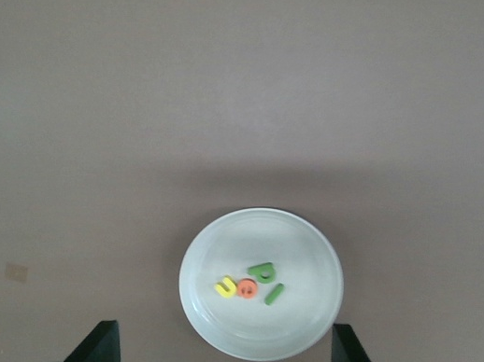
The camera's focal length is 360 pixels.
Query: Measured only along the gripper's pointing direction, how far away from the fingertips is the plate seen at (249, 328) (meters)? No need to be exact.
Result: Around 0.29 m to go.
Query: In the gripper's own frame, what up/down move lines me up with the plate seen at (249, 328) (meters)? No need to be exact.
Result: It's 0.14 m down in the gripper's frame.
